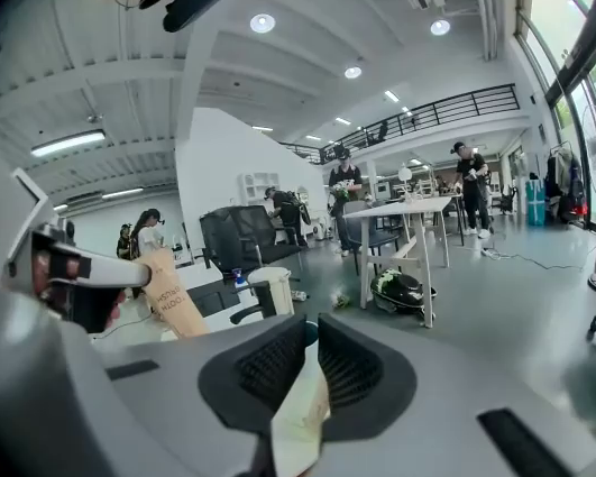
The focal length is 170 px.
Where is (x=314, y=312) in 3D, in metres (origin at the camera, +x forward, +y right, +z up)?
(1.268, 0.124, -0.584)

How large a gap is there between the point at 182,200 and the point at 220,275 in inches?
82.03

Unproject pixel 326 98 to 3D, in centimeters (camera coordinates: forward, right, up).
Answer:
(535.8, 96.2, 544.7)

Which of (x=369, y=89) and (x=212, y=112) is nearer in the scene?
(x=212, y=112)

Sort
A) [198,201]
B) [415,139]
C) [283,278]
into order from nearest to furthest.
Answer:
1. [283,278]
2. [198,201]
3. [415,139]

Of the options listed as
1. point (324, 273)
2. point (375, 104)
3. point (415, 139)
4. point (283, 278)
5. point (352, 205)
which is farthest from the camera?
point (375, 104)

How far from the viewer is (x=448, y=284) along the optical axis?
3.678 feet

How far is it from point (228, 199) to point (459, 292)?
3.756m

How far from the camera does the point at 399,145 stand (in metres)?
4.219

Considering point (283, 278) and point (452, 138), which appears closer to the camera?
point (283, 278)

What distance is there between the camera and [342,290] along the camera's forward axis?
1.524m

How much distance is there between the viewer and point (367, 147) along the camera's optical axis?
4983 mm

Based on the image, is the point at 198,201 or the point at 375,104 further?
the point at 375,104

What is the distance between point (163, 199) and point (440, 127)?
25.840 feet

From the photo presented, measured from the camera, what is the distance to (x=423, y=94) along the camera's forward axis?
10.701ft

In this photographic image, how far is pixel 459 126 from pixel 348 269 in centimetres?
483.4

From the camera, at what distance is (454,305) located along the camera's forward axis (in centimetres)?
87.2

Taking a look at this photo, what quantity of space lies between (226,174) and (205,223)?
4.359 feet

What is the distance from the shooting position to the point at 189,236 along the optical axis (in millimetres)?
2570

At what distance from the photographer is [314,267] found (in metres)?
2.301

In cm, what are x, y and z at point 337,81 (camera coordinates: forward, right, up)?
(463.9, 126.5, 566.8)

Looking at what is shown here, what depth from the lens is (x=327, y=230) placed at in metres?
4.285

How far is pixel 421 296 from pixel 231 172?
3.760 meters
